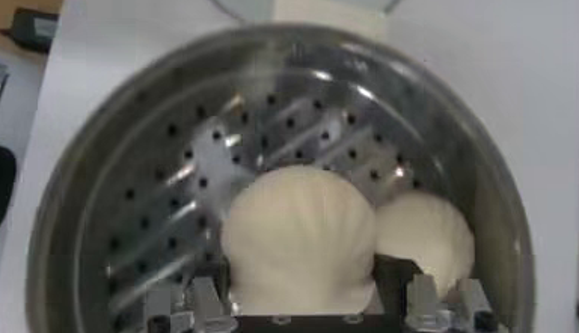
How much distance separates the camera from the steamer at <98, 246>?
34.0 cm

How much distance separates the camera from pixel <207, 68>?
33.0 cm

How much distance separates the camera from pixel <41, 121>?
49.7 cm

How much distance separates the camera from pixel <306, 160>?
36.7 cm

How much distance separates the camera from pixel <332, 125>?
37.4 cm

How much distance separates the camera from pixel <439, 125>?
33.5 cm

